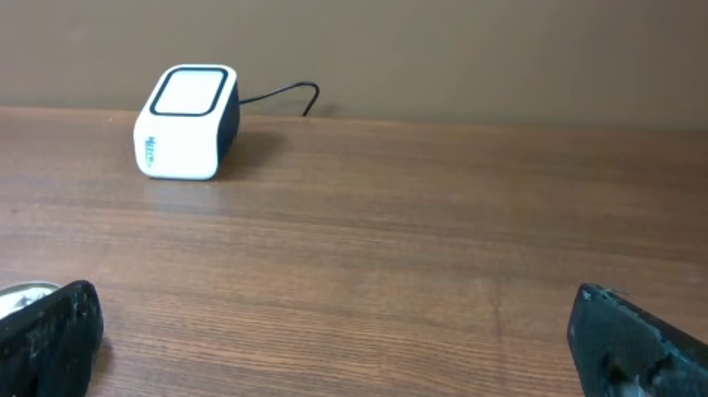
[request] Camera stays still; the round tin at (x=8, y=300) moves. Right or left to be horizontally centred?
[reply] right
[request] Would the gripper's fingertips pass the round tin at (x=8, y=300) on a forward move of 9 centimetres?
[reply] No.
